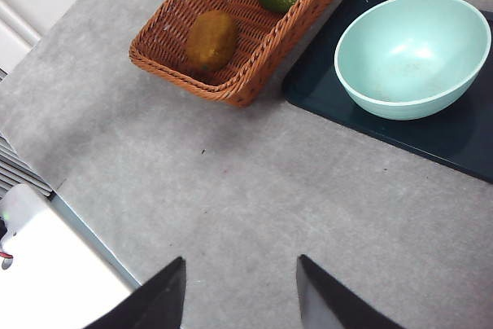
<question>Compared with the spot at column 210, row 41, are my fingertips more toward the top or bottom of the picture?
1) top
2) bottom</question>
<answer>2</answer>
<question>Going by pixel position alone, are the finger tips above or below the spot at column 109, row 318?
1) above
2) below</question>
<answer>1</answer>
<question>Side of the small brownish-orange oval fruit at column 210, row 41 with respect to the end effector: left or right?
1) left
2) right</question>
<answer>1</answer>
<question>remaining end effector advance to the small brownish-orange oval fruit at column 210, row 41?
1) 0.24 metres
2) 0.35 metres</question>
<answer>2</answer>
